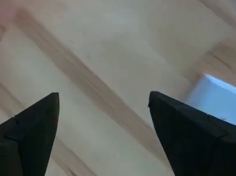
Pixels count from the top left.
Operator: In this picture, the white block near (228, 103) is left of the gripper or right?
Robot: right
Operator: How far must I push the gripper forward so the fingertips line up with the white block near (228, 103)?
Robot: 21 millimetres
